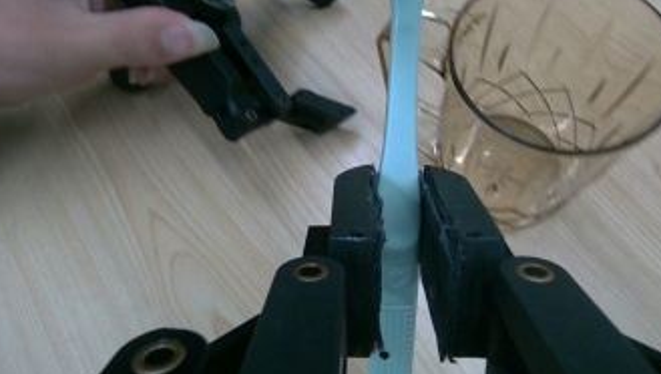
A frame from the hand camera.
What's the camera depth reading for the spot at (x=284, y=127)? 262 mm.
Give me the depth of the light blue toothbrush. (Use "skip" if it's out of view.) 96 mm.
Would you say the spot at (x=475, y=262) or the spot at (x=639, y=220) is farther from the camera? The spot at (x=639, y=220).
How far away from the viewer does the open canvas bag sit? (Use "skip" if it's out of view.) skip
